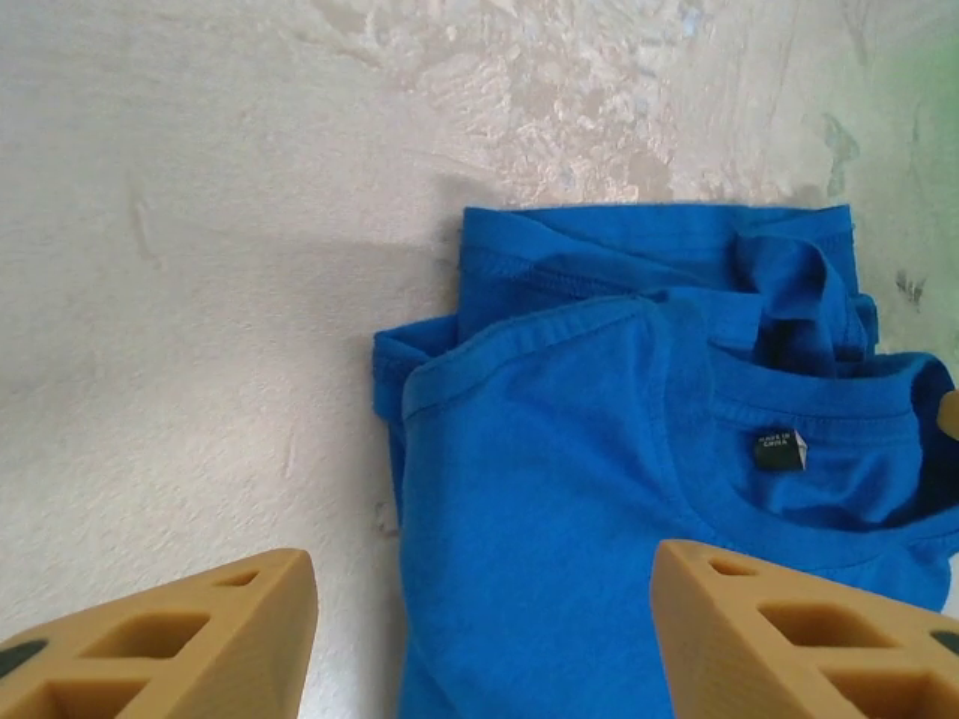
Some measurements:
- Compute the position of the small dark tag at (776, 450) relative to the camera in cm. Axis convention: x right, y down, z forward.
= (11.0, 3.4, 21.0)
